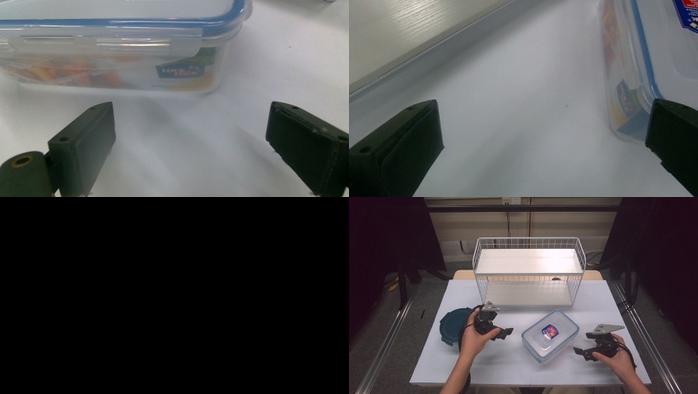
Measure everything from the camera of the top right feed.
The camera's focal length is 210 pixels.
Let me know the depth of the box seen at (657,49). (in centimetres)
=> 14.5 cm
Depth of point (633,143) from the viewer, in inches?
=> 7.2 in
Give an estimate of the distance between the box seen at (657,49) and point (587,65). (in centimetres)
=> 7.8 cm
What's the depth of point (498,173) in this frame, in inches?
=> 6.4 in
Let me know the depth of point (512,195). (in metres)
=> 0.156 m
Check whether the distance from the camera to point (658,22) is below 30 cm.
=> Yep
